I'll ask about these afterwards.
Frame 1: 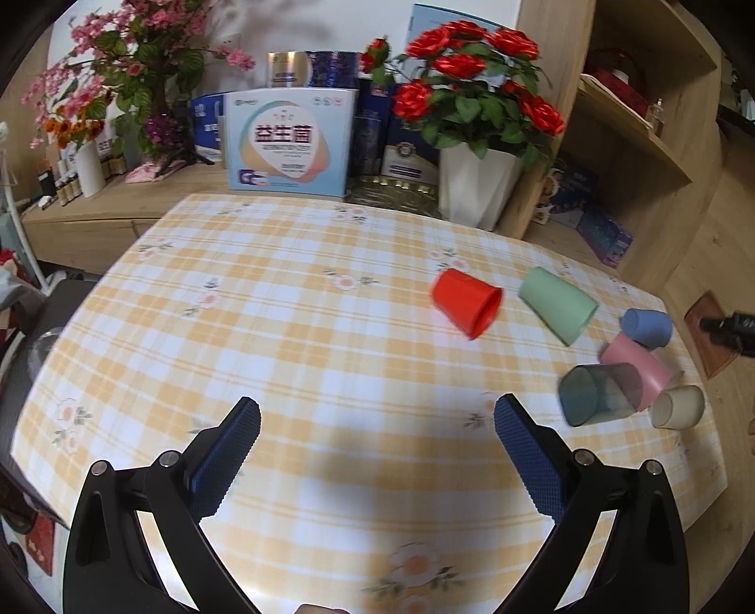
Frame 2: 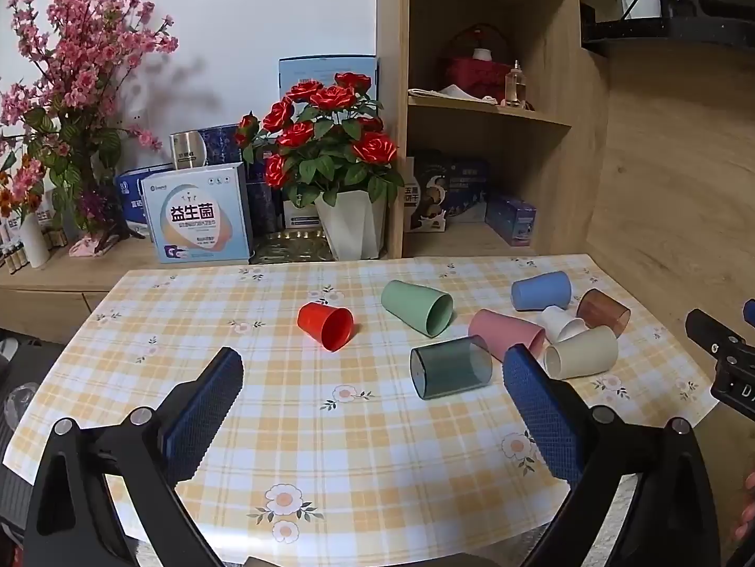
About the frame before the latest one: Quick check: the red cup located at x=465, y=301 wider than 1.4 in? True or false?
true
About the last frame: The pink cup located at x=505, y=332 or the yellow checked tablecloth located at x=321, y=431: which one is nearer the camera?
The yellow checked tablecloth is the nearer one.
